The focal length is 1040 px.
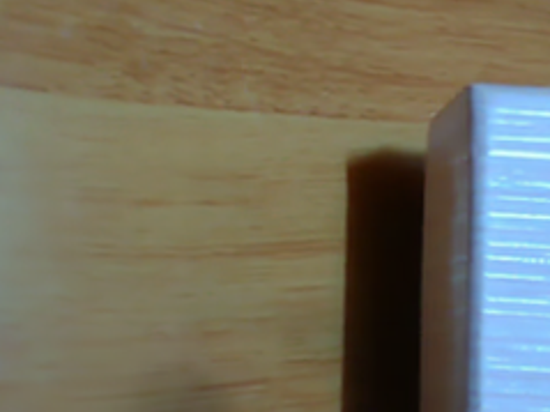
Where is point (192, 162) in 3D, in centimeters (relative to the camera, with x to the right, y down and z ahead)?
(-1.9, -1.0, 24.2)

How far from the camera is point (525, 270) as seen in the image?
18.7 centimetres

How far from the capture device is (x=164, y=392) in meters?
0.232

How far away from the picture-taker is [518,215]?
0.188 m

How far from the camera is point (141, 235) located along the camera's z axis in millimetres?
234

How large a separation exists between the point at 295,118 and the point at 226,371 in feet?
0.211

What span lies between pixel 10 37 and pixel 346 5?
87 millimetres

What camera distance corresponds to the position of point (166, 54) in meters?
0.243

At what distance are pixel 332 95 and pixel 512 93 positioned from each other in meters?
0.076

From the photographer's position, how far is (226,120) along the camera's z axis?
24.8 cm

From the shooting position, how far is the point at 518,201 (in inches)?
7.42

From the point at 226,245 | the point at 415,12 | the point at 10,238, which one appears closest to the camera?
the point at 10,238

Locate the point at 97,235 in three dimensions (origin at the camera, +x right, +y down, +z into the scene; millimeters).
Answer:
(-39, 7, 229)

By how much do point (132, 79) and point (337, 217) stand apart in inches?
2.41

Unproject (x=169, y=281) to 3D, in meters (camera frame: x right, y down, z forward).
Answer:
(-0.024, 0.017, 0.236)

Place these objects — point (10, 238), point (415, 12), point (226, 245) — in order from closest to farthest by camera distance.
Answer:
point (10, 238), point (226, 245), point (415, 12)

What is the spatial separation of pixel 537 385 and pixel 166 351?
0.281 feet

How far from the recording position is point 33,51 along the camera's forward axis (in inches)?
8.99

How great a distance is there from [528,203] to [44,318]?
0.338 ft

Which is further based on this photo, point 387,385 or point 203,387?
point 387,385

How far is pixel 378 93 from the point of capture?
0.268 metres

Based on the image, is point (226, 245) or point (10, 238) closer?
point (10, 238)
